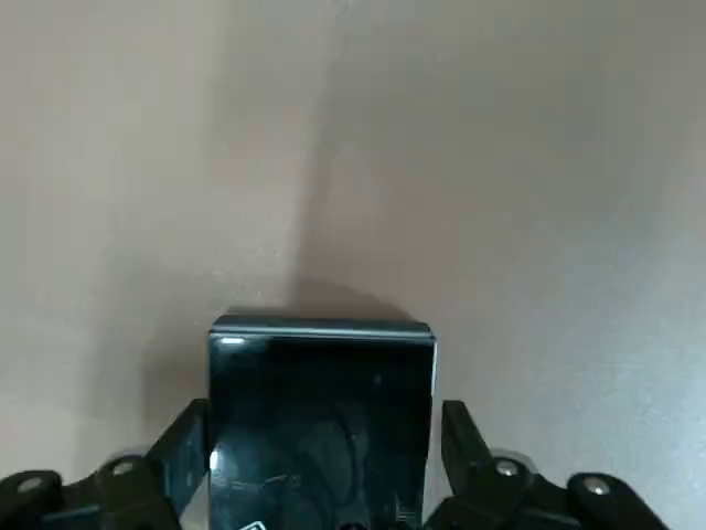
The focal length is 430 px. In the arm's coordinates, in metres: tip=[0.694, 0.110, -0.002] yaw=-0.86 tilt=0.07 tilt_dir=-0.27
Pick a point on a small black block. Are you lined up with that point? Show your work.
Small black block: pixel (319, 426)
Going straight down, the gripper lands at: (332, 410)
Gap right in the picture ≈ -0.004 m
Gap up in the picture ≈ 0.003 m
Picture right, in the arm's axes = (cos(yaw), sin(yaw)) = (cos(-0.86), sin(-0.86)) = (0.652, -0.758)
Picture up, in the arm's axes = (-sin(yaw), cos(yaw)) = (0.758, 0.652)
Move = gap right × picture right + gap up × picture up = -0.004 × (0.652, -0.758) + 0.003 × (0.758, 0.652) = (0.000, 0.005) m
New position = tip + move = (0.694, 0.110) + (0.000, 0.005) = (0.694, 0.115) m
Distance to move = √(0.000² + 0.005²) = 0.005 m
Lined up (within 0.02 m)? 0.005 < 0.02, so yes
